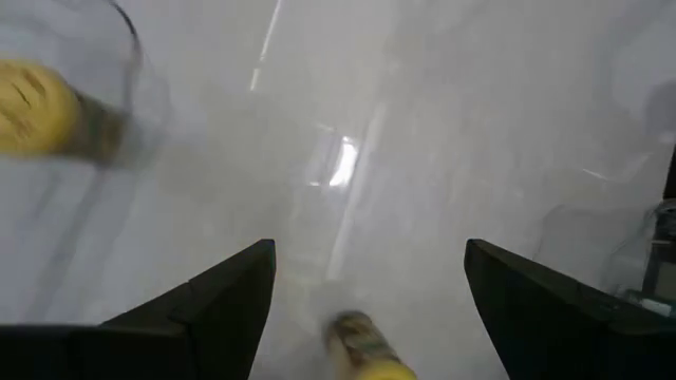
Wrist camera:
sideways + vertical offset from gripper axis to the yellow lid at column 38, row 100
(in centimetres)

16.8 left, 4.0 up

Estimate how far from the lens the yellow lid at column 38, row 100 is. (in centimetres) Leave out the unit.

17.6

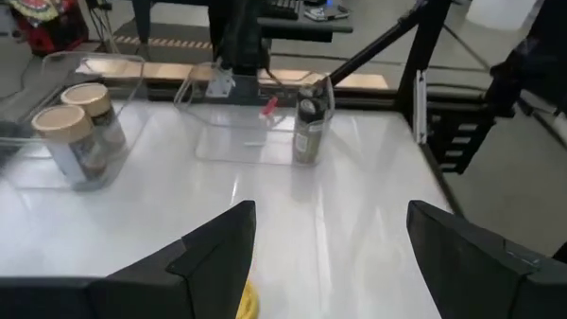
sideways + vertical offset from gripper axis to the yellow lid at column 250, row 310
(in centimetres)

5.6 left, 14.9 down

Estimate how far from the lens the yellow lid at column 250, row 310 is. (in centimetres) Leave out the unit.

25.3

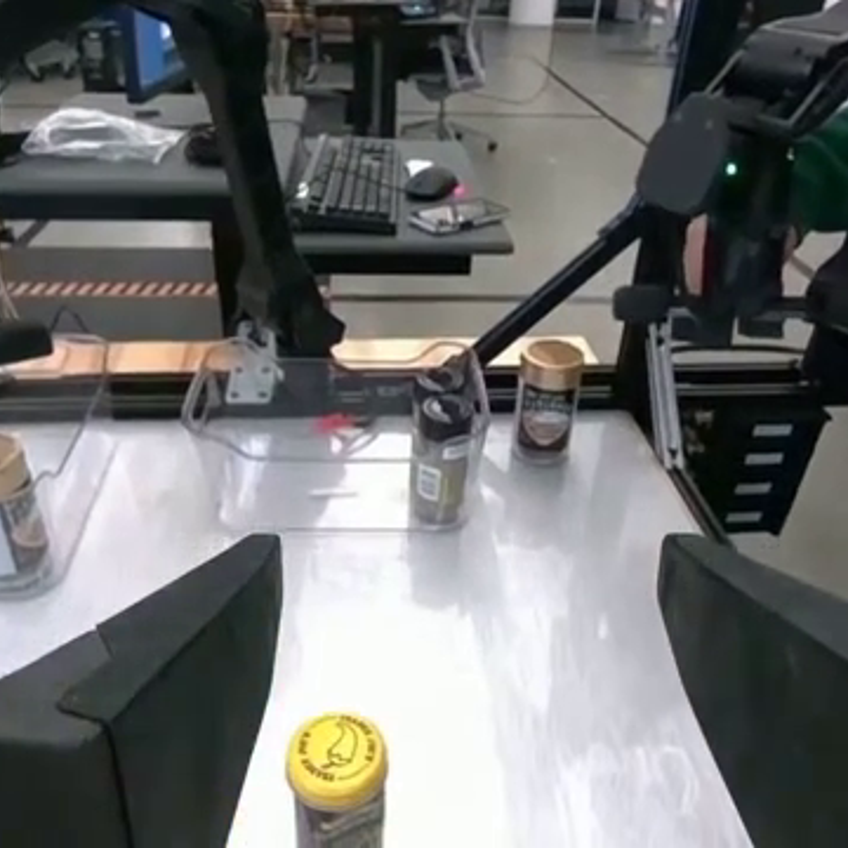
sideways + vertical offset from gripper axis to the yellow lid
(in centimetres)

4.3 left, 21.8 down

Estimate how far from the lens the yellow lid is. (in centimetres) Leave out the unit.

37.1

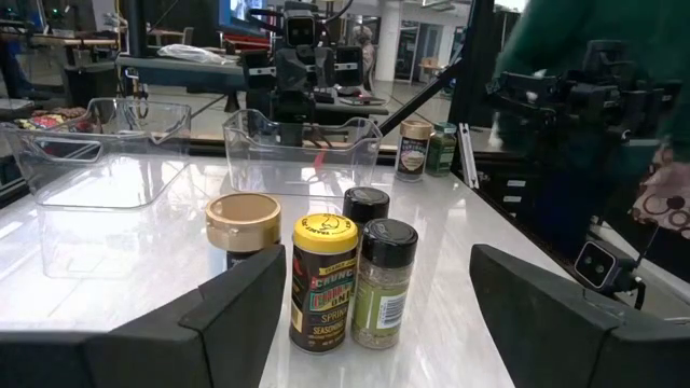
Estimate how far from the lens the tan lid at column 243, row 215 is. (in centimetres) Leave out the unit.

26.7

